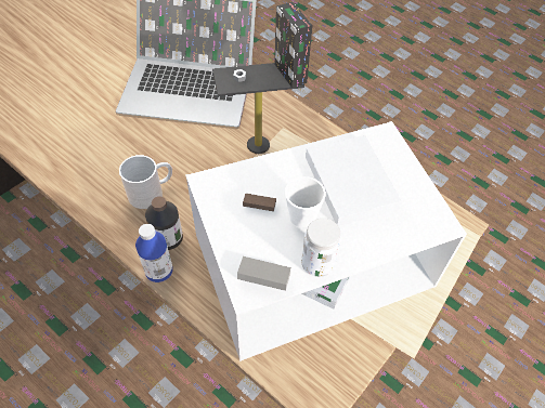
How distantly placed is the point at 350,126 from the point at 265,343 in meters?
1.752

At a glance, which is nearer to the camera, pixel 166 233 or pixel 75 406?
pixel 166 233

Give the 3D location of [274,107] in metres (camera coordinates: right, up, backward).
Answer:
(0.007, 0.275, -1.550)

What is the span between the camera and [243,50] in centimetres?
159.4

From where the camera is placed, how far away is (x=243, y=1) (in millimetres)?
1546

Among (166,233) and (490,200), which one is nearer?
(166,233)

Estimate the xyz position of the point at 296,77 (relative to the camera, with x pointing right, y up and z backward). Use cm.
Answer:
(5.5, 28.8, -122.8)

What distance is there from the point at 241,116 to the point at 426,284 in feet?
2.220

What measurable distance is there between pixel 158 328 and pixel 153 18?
111.3 centimetres

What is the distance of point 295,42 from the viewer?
114.4 cm

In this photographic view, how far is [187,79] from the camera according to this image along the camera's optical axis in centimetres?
158.7

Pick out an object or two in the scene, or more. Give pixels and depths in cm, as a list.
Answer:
- bottle (154, 254): 113.5 cm
- laptop (187, 55): 161.5 cm
- box (293, 43): 115.4 cm

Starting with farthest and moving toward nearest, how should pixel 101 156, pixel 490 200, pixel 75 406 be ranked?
pixel 490 200 > pixel 75 406 > pixel 101 156

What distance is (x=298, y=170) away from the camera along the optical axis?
1.123 metres

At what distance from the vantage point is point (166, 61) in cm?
162.7

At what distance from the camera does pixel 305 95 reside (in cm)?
281.9

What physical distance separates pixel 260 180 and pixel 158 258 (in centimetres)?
26.7

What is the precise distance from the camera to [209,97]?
1546 millimetres
